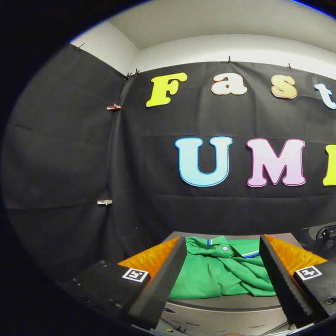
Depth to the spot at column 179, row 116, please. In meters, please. 0.943 meters
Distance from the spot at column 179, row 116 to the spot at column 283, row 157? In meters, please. 0.718 meters
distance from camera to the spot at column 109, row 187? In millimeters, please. 1046 millimeters
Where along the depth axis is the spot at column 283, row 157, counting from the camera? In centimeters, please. 69.9 centimeters
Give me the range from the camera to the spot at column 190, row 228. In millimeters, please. 888 millimeters
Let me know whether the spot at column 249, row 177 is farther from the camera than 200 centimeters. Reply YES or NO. NO
